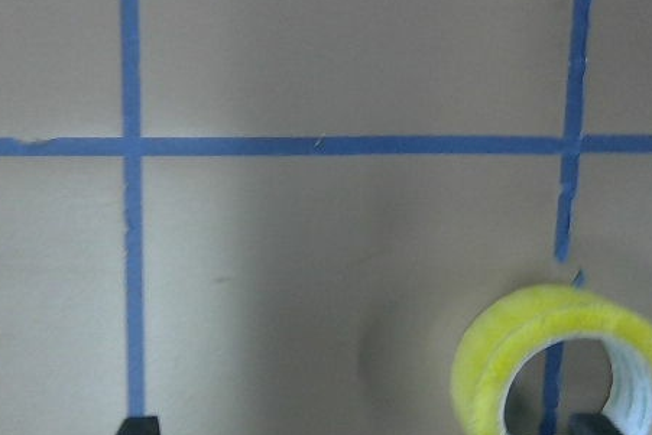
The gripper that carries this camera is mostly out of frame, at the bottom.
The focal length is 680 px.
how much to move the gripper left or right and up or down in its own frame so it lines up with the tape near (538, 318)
right: 9.6 centimetres; down: 2.3 centimetres
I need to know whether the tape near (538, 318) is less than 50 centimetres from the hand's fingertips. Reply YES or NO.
YES
